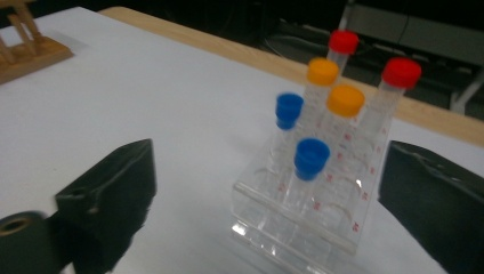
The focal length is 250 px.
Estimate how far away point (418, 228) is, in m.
0.074
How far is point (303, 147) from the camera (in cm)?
12.5
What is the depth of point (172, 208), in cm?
22.1
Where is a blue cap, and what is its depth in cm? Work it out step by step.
Position in the image: (289, 99)
Edge pixels: (283, 129), (292, 93)
Size in the image = sqrt((292 - 283)^2 + (129 - 93)^2) = 37 px
Actual size: about 2.3 cm
Distance = focal length * actual size / size in the image = 250 * 2.3 / 37 = 15.5 cm
